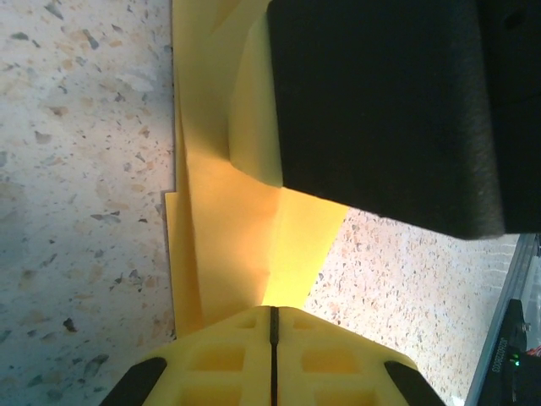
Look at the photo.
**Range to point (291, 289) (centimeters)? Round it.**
That's 13 centimeters.

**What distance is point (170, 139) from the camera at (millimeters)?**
It's about 95 millimeters away.

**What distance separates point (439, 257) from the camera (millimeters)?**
Around 237 millimeters.

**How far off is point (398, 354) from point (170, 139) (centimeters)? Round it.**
Around 8 centimeters.

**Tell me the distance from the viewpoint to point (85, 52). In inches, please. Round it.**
Roughly 3 inches.

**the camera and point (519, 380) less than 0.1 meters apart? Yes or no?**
No

